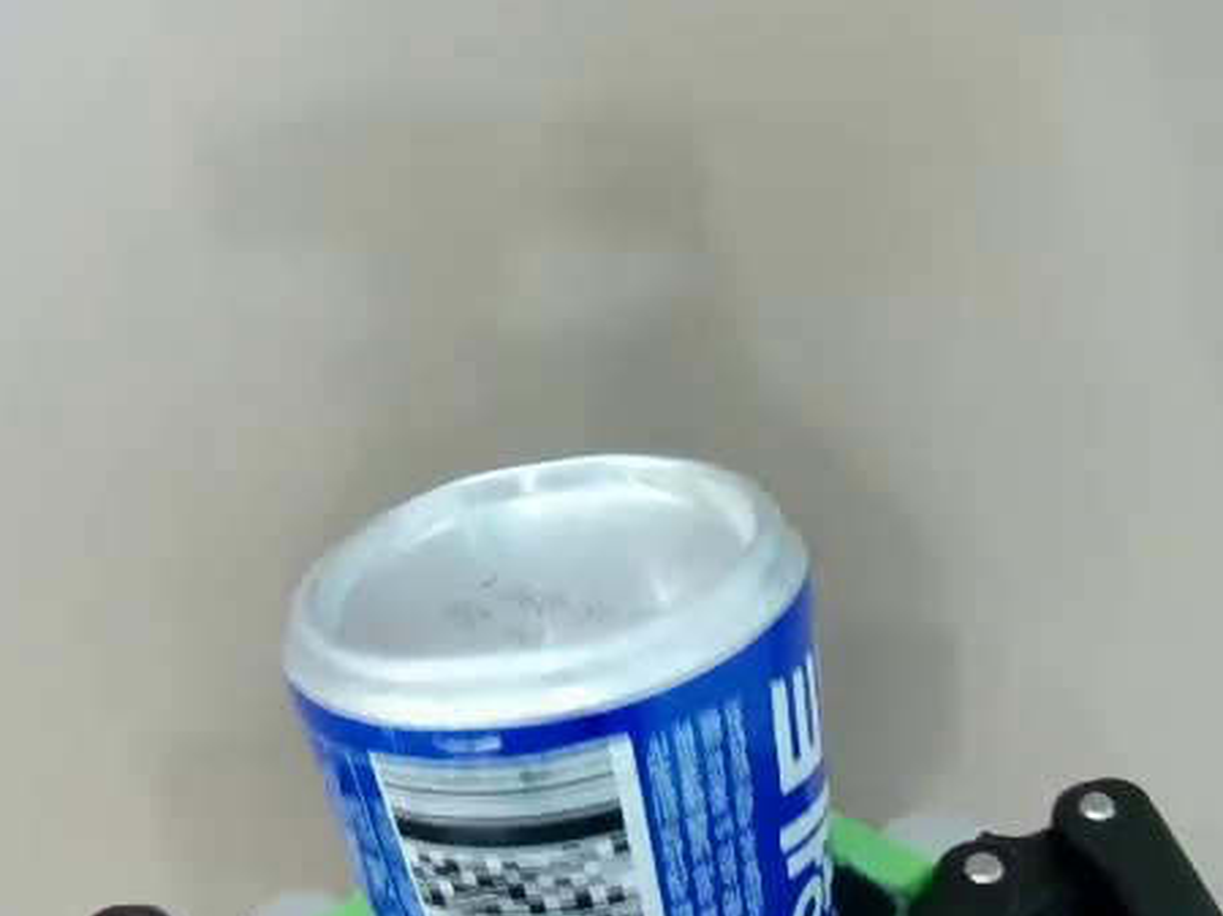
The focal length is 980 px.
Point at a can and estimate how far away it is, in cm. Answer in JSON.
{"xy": [555, 675], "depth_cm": 8.8}
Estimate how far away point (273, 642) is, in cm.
16.6
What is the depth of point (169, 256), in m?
0.16
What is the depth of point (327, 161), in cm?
15.5
